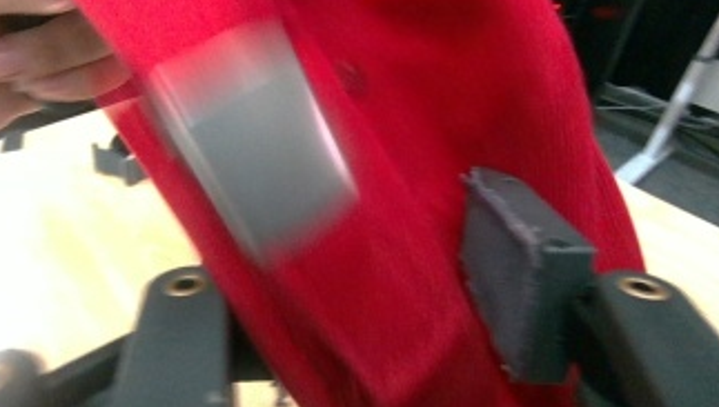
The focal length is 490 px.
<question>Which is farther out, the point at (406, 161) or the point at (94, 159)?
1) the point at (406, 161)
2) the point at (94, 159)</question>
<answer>2)</answer>
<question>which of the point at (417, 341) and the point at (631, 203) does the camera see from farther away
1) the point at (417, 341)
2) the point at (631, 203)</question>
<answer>2)</answer>
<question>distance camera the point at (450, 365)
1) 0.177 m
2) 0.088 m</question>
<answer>2)</answer>
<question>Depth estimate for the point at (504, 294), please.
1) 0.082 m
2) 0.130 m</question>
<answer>1)</answer>
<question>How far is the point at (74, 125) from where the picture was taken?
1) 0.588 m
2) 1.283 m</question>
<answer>1)</answer>
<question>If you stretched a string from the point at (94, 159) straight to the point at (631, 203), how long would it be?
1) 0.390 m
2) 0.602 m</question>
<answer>2)</answer>
